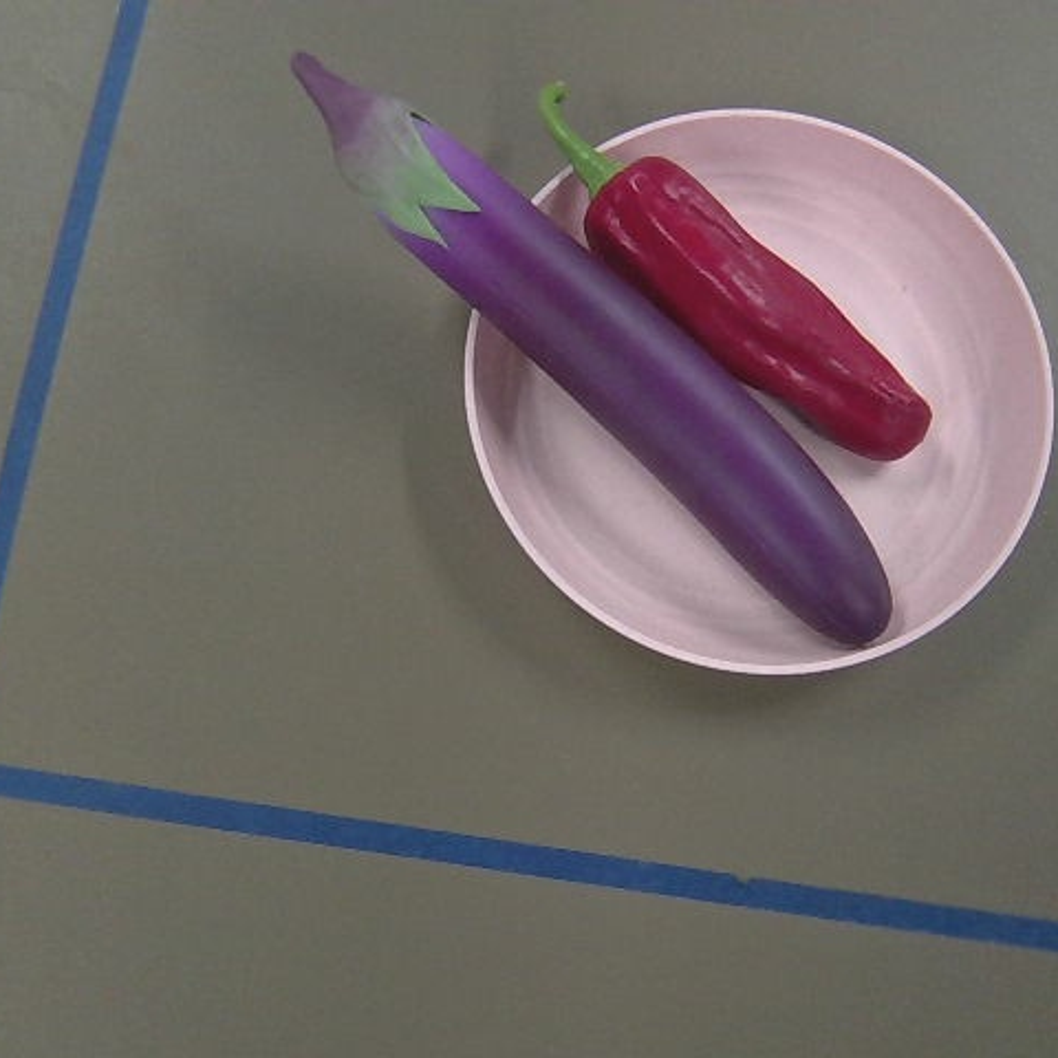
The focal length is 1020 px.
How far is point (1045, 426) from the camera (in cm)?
34.0
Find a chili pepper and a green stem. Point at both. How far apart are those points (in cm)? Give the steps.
Chili pepper: pixel (655, 225), depth ≈ 33.1 cm
Green stem: pixel (596, 166), depth ≈ 34.4 cm
Difference in the image plane ≈ 3.0 cm
Depth difference = 34.4 - 33.1 = 1.3 cm
Total distance = √(difference in the image plane² + depth difference²) = √(3.0² + 1.3²) = 3.3 cm
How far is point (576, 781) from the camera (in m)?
0.346
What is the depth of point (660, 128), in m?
0.357
